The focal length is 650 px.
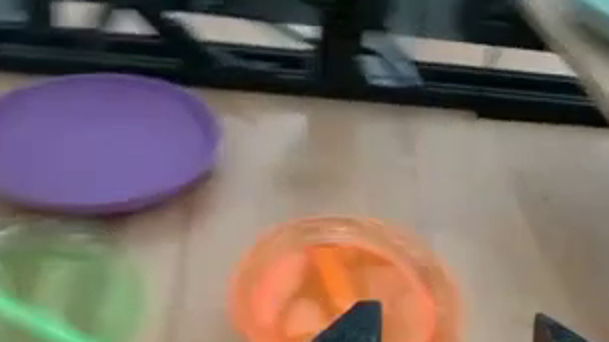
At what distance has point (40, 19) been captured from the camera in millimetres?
717

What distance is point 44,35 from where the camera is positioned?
2.264ft

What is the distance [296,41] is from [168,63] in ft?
0.49

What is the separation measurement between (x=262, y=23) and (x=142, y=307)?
44.5 cm

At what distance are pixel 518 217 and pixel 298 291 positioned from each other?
21.4cm

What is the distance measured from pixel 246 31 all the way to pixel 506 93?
299 millimetres

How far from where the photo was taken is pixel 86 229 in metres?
0.48

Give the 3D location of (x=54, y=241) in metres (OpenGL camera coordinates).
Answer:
(-0.170, -0.049, -0.466)

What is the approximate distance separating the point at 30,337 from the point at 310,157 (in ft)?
0.90

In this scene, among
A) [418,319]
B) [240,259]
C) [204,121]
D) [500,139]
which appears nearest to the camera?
[418,319]

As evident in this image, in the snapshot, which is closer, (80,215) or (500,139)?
(80,215)

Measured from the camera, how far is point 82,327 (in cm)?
40.5

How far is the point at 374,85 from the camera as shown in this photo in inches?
26.48

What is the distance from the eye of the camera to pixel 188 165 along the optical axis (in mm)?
539

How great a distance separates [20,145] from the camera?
0.54 metres

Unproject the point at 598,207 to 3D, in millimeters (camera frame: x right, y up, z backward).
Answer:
(267, -32, -560)

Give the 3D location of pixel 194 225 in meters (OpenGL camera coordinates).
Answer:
(-0.080, -0.041, -0.495)

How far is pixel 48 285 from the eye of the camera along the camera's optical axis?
431mm

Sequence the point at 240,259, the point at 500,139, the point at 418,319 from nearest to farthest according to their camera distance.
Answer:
the point at 418,319, the point at 240,259, the point at 500,139

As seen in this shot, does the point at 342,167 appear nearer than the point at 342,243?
No

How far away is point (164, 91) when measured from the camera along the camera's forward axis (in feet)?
1.98

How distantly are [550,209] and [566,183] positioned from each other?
0.171 ft

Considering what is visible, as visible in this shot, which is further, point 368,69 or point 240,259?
point 368,69
